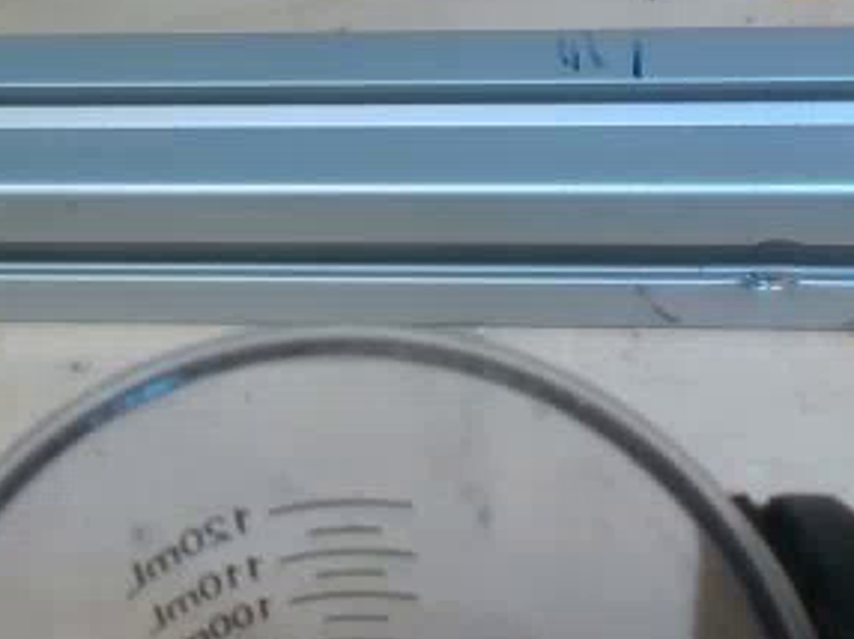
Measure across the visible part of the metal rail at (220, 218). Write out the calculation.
Physical size: about 3.9 cm
Edge pixels: (220, 37), (220, 318)
Size in the image = 318 - 37 = 281 px
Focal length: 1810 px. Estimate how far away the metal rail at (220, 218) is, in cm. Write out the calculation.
Distance = focal length * physical size / size in the image = 1810 * 3.9 / 281 = 25.1 cm
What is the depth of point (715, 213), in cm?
23.2
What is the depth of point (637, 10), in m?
0.288
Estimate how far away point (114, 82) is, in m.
0.248
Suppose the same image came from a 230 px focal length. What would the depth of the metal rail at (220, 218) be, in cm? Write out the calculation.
Distance = focal length * physical size / size in the image = 230 * 3.9 / 281 = 3.2 cm
